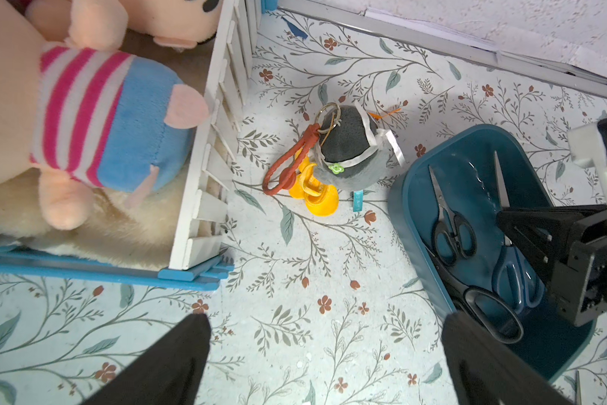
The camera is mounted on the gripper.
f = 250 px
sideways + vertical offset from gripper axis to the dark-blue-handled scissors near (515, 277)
Right: 22.2 cm, then down: 14.5 cm.
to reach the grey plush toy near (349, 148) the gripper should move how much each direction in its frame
Right: 1.4 cm, then up: 1.3 cm, then forward: 15.2 cm.
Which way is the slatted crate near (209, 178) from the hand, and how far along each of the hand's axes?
Left: 9.5 cm, then up: 0.3 cm, then forward: 11.4 cm.
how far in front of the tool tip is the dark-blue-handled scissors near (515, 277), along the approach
About 16.1 cm.
